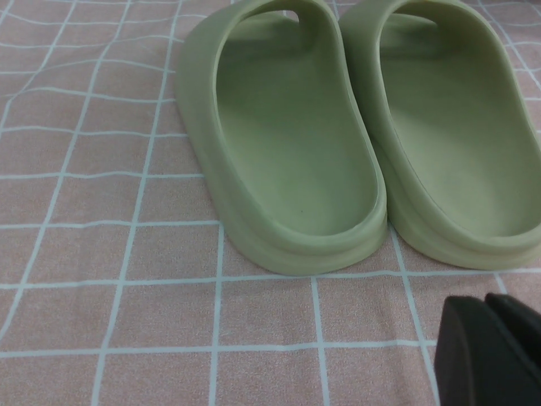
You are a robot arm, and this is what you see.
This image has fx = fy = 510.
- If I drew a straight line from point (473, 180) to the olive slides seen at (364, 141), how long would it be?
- Around 7.4 centimeters, point to point.
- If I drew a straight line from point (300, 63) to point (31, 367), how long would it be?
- Around 25.7 centimeters, point to point.
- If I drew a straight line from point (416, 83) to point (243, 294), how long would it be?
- Around 20.8 centimeters, point to point.
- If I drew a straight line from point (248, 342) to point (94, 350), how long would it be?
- Around 6.9 centimeters, point to point.
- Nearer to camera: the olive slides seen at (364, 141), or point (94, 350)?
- Should be point (94, 350).
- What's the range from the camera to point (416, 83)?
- It's roughly 36.4 centimeters from the lens.
